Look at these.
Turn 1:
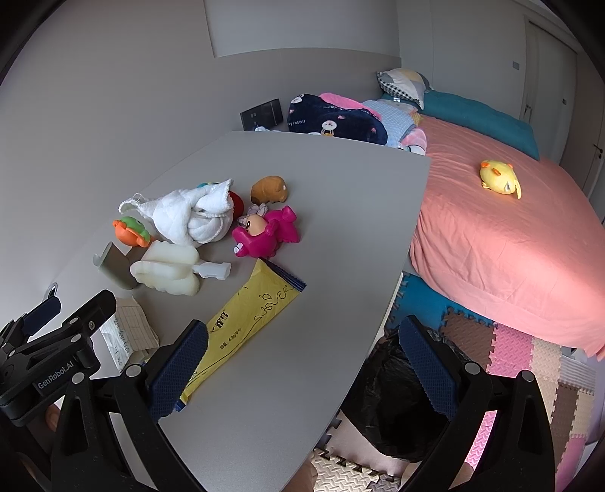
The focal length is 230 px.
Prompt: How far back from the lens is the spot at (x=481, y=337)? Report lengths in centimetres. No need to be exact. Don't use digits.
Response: seventy-seven centimetres

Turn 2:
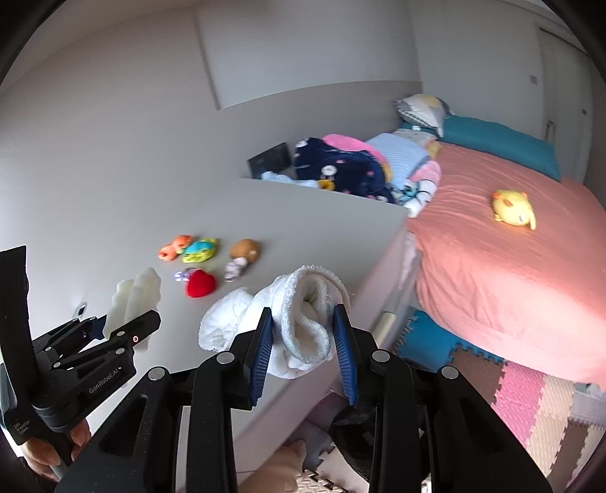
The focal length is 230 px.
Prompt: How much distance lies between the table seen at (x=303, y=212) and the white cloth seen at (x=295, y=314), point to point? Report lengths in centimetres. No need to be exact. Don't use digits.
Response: thirty-four centimetres

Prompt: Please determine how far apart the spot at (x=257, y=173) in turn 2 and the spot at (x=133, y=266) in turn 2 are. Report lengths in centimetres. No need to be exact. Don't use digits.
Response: forty-six centimetres

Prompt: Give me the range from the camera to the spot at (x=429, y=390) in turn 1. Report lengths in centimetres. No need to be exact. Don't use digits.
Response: seven centimetres

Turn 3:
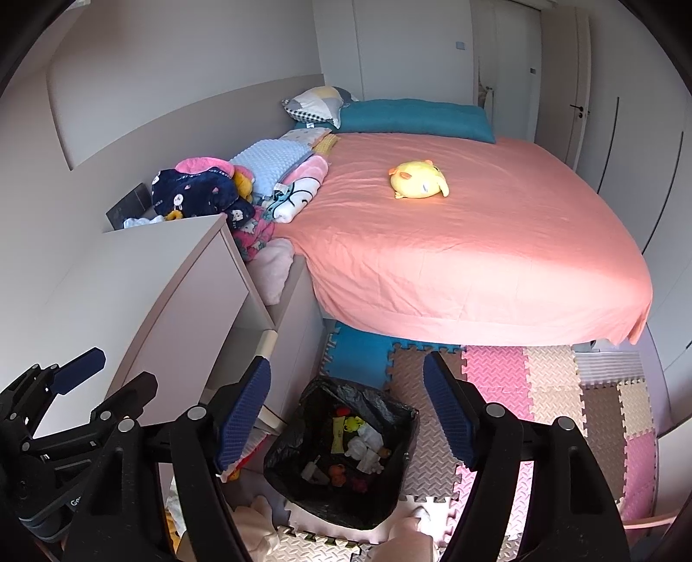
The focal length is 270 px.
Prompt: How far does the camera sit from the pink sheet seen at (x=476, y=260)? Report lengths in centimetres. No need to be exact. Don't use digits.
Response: seventy centimetres

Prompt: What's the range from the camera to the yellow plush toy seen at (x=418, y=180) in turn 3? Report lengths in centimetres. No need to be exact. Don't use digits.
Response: eighty-four centimetres

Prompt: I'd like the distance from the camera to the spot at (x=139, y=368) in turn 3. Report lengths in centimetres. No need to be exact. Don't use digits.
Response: twenty-four centimetres

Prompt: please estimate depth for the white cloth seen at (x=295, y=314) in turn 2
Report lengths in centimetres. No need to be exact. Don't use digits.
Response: eleven centimetres

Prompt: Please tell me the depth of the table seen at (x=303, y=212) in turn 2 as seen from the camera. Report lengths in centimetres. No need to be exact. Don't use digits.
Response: forty-three centimetres

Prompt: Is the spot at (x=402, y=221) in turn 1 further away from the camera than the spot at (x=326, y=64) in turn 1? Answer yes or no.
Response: no

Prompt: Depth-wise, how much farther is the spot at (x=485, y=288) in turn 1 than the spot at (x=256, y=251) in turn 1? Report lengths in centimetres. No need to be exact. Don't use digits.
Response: fifty centimetres

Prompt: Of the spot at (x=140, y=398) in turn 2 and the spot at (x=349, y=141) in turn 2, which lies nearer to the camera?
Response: the spot at (x=140, y=398) in turn 2

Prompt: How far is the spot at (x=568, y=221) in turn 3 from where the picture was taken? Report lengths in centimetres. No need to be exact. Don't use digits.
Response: seventy-five centimetres

